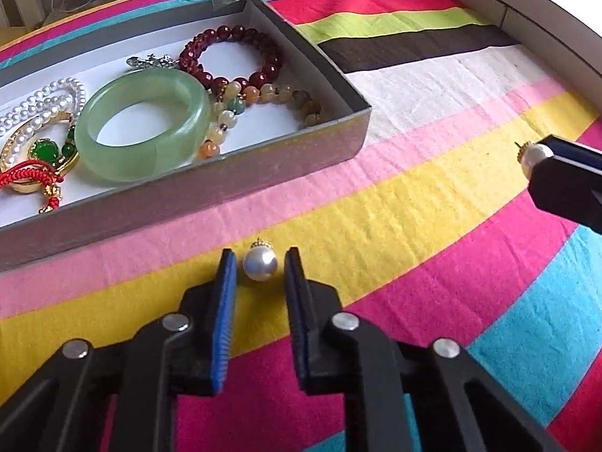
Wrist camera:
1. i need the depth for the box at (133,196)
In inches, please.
4.9 inches.
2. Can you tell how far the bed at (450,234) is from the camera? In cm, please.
13.6 centimetres.
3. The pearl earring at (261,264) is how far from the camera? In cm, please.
12.1 centimetres.
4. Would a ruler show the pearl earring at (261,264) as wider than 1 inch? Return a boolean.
False
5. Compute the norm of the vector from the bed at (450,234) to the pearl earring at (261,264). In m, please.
0.091 metres.
